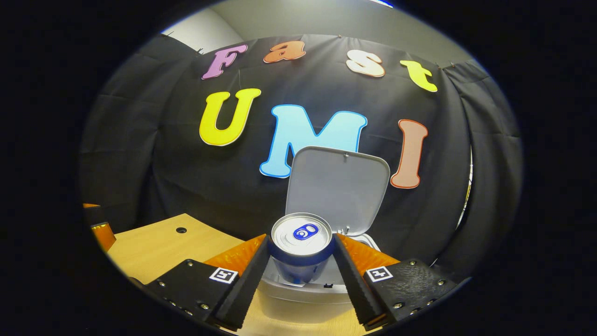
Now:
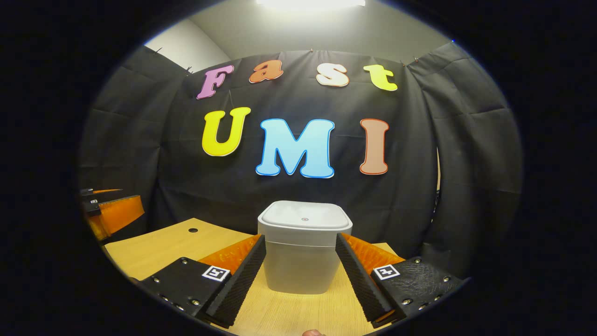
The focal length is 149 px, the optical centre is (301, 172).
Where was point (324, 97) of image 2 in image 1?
[355, 86]
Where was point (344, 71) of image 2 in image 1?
[379, 61]
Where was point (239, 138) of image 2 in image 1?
[243, 126]
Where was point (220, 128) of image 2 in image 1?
[222, 112]
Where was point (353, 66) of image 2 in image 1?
[388, 58]
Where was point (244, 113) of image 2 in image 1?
[252, 95]
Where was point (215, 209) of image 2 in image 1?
[209, 208]
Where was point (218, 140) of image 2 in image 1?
[218, 126]
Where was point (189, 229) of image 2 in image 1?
[177, 229]
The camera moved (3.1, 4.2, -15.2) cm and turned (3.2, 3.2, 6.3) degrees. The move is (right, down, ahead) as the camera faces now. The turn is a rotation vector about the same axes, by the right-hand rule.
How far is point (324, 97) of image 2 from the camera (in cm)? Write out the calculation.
Same point in image 1: (355, 86)
Lens distortion: too large to triangulate
Depth by eye: about 64.3 cm
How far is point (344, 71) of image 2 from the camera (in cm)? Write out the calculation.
Same point in image 1: (379, 61)
Lens distortion: too large to triangulate
Depth by eye: about 64.1 cm
